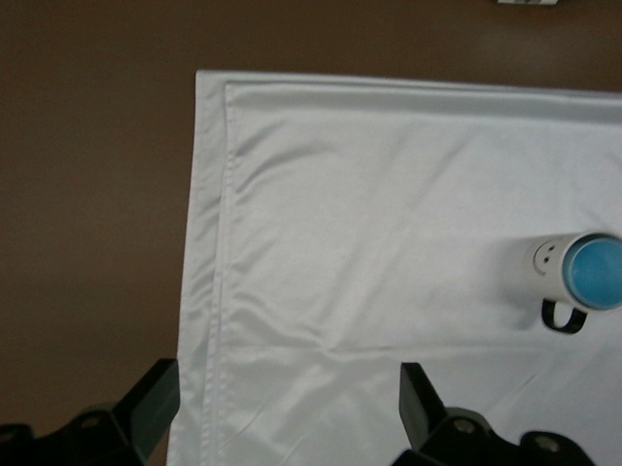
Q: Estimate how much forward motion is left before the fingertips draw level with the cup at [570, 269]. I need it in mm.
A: The cup at [570, 269] is 250 millimetres ahead.
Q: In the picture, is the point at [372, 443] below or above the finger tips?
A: In the picture, the point at [372, 443] is below the finger tips.
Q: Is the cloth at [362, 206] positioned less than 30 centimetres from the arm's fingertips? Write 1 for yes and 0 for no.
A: 0
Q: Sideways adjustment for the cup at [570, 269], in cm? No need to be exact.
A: Approximately 29 centimetres to the right.
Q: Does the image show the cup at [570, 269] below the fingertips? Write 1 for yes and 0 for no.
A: 0.
